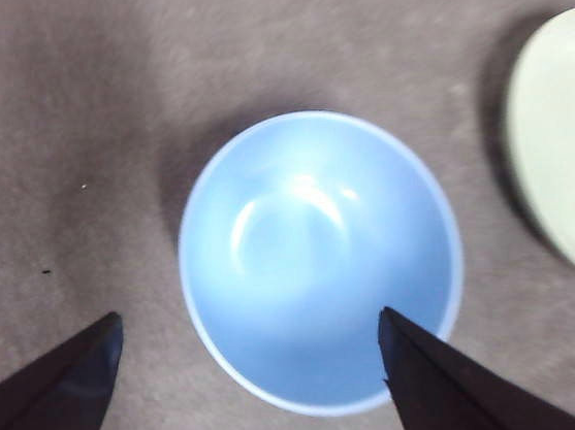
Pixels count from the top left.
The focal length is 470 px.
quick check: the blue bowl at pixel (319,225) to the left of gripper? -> No.
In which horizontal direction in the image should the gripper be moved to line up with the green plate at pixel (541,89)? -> right
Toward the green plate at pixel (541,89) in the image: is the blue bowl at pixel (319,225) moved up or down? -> up
